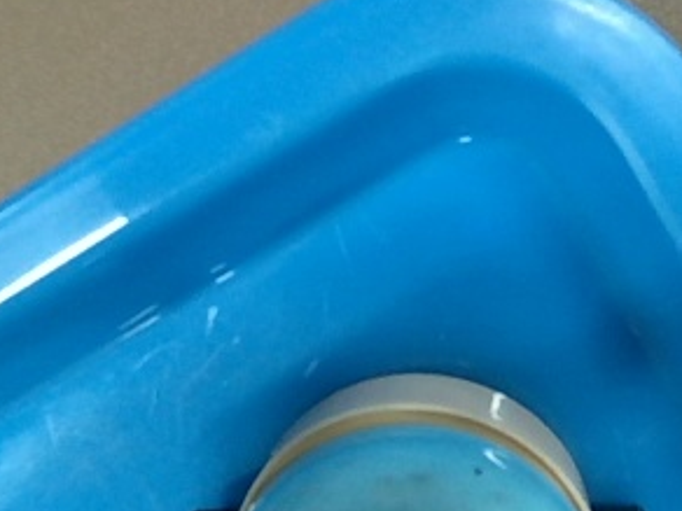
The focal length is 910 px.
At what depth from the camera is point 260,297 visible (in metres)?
0.154

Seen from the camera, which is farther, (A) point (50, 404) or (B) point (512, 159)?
(A) point (50, 404)

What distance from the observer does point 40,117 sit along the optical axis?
0.160 meters

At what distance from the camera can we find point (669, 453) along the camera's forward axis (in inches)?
5.72

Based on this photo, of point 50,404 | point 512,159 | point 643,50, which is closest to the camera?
point 643,50

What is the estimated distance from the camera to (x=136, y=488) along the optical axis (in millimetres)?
163

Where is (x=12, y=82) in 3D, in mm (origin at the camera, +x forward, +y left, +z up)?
(160, 54, 29)

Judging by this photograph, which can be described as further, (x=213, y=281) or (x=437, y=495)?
(x=213, y=281)

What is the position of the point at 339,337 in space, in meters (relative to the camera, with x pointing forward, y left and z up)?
(0.153, 0.000, -0.014)

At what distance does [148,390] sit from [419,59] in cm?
7.8

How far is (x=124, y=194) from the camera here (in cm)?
12.3

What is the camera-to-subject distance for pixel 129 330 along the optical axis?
157mm

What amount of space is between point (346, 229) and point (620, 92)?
0.178ft

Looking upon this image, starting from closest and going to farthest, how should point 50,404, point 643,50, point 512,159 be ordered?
point 643,50
point 512,159
point 50,404

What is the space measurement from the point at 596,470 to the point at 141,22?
10.7 cm

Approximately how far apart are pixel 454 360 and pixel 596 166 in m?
0.043

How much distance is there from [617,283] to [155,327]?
7.7cm

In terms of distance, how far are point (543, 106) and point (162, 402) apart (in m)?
0.082

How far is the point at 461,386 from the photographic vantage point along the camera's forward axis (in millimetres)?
147

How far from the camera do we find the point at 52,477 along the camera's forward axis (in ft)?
0.541

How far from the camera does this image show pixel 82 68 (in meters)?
0.157

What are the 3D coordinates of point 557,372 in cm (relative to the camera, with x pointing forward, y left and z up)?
(14.7, -3.6, -1.9)
